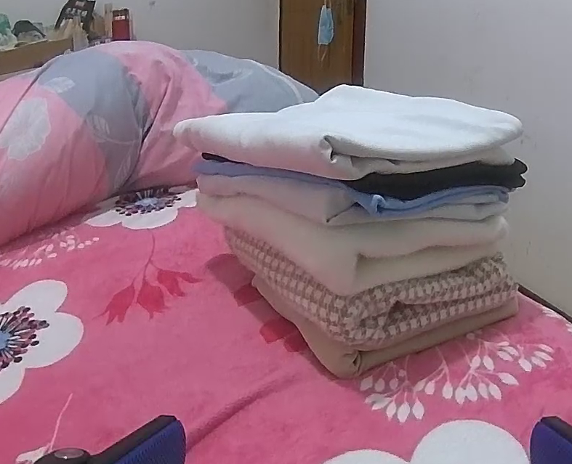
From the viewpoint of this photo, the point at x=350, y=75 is 228.6 cm away.
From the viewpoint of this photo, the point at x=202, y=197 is 67.0 cm away.
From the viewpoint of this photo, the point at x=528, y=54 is 137.3 cm away.
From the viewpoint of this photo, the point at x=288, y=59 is 283.8 cm away.
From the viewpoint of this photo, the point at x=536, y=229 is 147.4 cm away.
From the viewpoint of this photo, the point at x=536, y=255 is 148.8 cm away.
